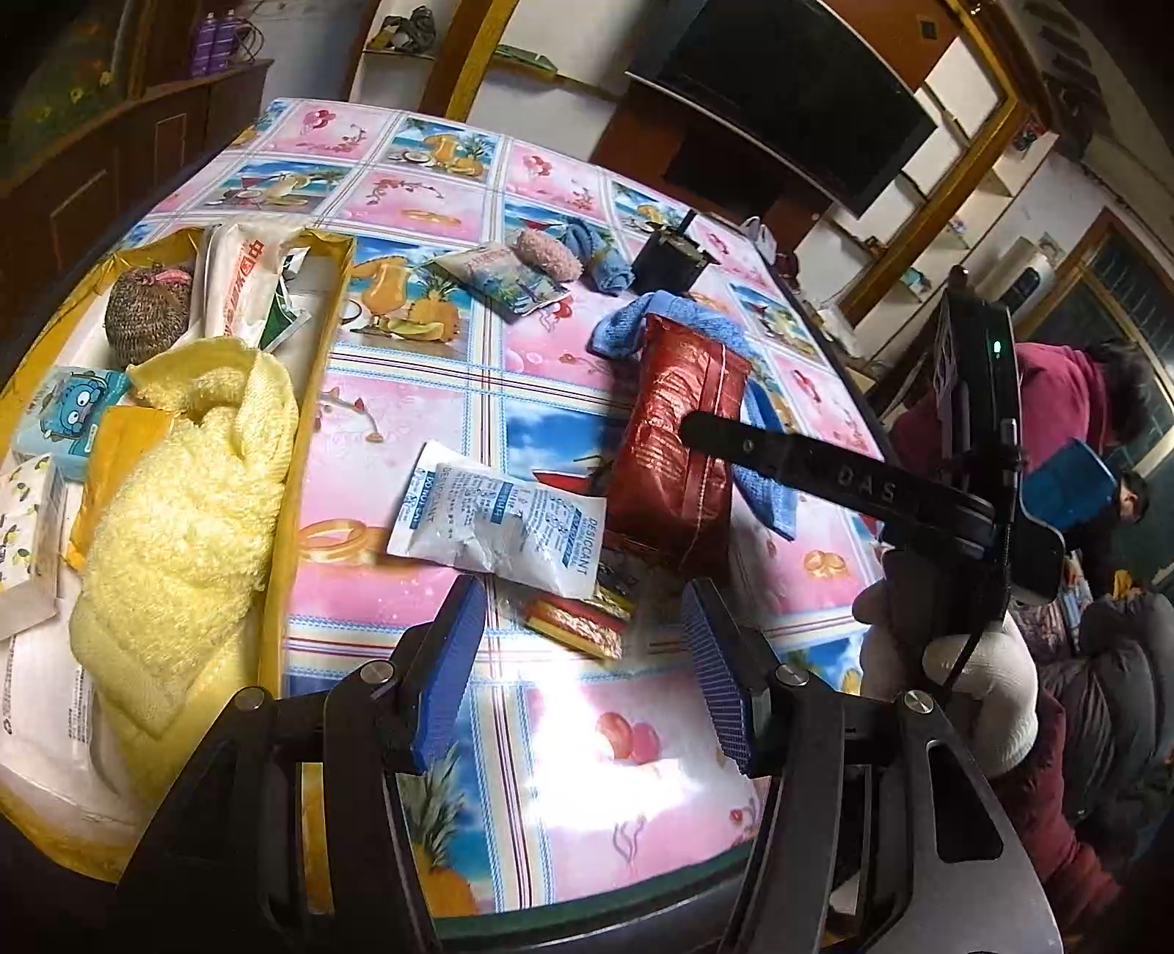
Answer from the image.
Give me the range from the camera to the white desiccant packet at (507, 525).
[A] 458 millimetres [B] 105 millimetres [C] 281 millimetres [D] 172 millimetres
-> [D] 172 millimetres
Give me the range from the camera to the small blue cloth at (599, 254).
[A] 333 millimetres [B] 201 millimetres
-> [A] 333 millimetres
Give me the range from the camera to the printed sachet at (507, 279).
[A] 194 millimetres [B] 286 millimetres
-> [B] 286 millimetres
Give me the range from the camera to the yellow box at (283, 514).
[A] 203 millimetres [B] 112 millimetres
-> [B] 112 millimetres
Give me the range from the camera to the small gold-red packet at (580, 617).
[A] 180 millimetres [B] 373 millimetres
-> [A] 180 millimetres
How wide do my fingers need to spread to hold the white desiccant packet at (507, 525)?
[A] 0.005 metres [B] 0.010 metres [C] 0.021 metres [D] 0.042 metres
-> [D] 0.042 metres
